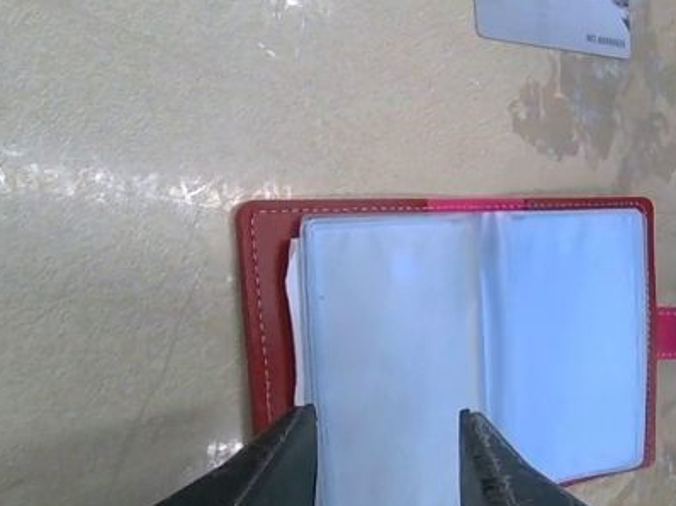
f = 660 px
<question>Verify: the spot at pixel (513, 303) has smaller depth from the camera than the spot at pixel (486, 427). Yes or no?</question>
<answer>No</answer>
<question>The spot at pixel (549, 389) closer than 400 millimetres to the lens? Yes or no?</question>
<answer>Yes</answer>
<question>Can you tell me whether the spot at pixel (333, 118) or the spot at pixel (26, 101) is closer to the camera?</question>
<answer>The spot at pixel (26, 101)</answer>
<question>What's the distance from my viewpoint to the spot at pixel (503, 236)? Report lengths in millimeters. A rough figure will do. Say it as you would aloud.</question>
<answer>Two hundred nine millimetres</answer>
<question>Estimate how far from the lens the spot at pixel (306, 67) is. Report lengths in millimeters. A rough figure will do. Say it as you would aloud.</question>
<answer>One hundred eighty-one millimetres</answer>
<question>distance from the spot at pixel (513, 303) to the spot at pixel (306, 67)? Report lengths in millimeters. A rough figure will do. Say it as you would aloud.</question>
<answer>Ninety-six millimetres</answer>
